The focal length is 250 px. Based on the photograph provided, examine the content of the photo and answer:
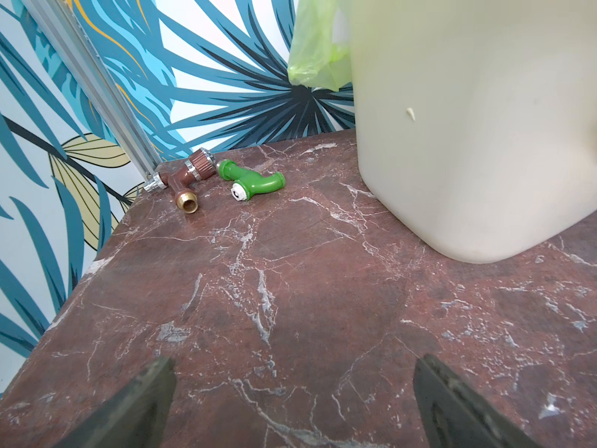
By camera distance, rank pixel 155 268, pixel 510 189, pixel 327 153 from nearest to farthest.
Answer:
1. pixel 510 189
2. pixel 155 268
3. pixel 327 153

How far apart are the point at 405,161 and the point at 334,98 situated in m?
0.249

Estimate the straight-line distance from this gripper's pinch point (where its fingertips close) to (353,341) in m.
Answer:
0.106

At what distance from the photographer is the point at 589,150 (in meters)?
0.130

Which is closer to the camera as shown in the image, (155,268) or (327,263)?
(327,263)

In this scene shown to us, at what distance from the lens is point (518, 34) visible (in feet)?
0.345

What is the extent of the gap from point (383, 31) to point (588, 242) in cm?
22.6

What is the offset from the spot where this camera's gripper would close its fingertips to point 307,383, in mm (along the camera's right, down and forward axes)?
(8, 54, 79)

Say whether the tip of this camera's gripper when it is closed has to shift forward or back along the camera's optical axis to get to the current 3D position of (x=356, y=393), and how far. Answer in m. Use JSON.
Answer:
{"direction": "forward", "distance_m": 0.071}

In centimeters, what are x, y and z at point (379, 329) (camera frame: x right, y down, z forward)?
(6.0, 7.4, 19.0)

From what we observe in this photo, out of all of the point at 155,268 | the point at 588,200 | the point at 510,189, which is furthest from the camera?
the point at 155,268

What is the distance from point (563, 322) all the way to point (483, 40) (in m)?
0.179

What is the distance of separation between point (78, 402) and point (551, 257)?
38.8 centimetres

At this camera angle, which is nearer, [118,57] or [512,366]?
[512,366]

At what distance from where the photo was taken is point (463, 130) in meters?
0.143

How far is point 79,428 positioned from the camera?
61 mm

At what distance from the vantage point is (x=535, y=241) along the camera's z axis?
0.196 meters

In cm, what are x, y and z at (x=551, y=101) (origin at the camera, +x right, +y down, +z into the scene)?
(11.4, -5.2, 11.5)

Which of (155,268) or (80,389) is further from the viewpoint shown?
(155,268)

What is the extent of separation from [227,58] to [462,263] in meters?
0.387

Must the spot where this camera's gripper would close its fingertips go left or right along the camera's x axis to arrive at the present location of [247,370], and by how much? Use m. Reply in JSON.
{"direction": "left", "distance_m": 0.037}

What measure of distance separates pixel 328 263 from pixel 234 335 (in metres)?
0.102

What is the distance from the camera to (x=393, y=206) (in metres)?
0.248

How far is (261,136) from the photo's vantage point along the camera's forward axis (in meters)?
0.443

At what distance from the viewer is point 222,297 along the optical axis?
0.764ft

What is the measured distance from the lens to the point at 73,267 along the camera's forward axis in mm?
335

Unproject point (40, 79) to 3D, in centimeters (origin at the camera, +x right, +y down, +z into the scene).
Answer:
(-33.2, -17.4, 31.5)
